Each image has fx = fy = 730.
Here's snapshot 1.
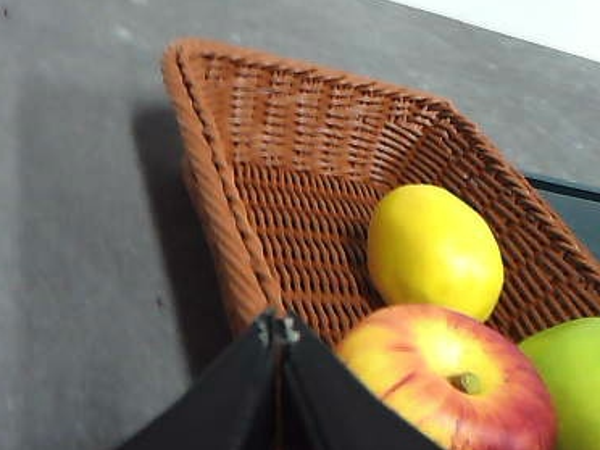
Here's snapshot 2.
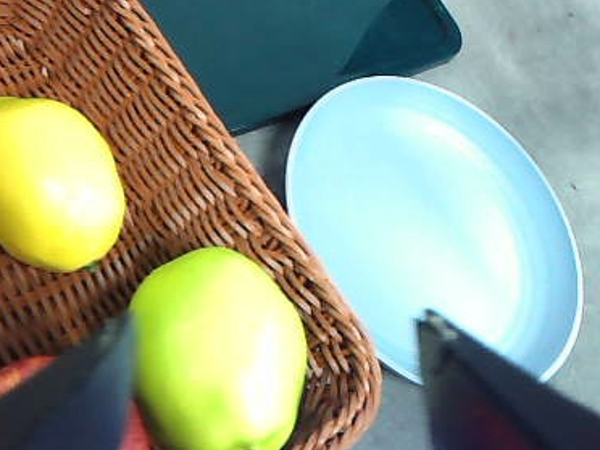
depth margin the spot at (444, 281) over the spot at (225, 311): 6.6 inches.
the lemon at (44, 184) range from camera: 11.2 inches.
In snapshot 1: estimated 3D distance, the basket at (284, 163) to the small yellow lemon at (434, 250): 5.2 inches.
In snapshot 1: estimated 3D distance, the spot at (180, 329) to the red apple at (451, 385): 4.7 inches.
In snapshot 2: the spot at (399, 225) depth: 17.5 inches.
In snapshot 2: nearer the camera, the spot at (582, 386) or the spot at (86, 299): The spot at (86, 299).
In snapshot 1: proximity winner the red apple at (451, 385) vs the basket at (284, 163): The red apple.
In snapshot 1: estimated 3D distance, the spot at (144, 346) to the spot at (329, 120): 7.6 inches.
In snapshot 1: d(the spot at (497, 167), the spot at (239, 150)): 5.7 inches.
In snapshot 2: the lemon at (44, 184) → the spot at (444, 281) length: 9.8 inches.
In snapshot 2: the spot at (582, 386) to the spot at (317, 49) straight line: 10.4 inches.
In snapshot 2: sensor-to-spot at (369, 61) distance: 19.2 inches.
